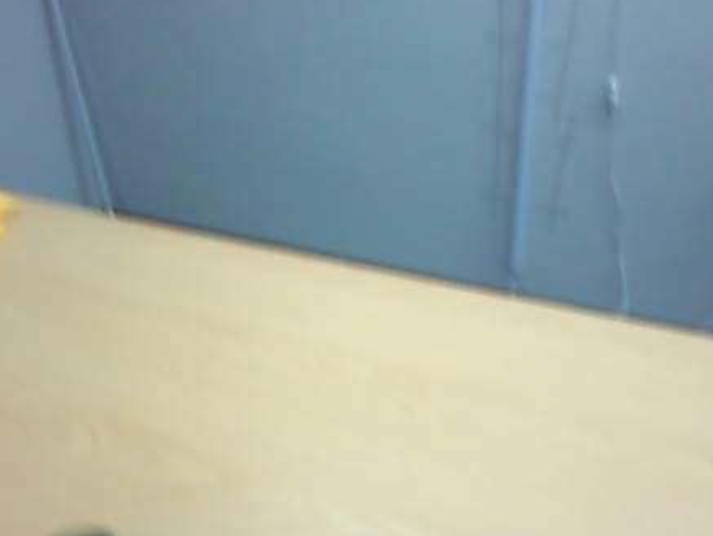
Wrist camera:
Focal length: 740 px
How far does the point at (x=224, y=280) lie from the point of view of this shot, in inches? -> The camera is 35.5 in from the point at (x=224, y=280).
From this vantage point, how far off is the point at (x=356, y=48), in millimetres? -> 2159 mm from the camera.
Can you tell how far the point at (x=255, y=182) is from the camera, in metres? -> Close to 2.491 m.
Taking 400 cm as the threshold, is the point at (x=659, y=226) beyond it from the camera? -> Nope
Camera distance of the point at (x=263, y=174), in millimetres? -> About 2467 mm.
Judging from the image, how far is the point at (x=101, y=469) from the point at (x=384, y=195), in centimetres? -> 179.6 cm or so.
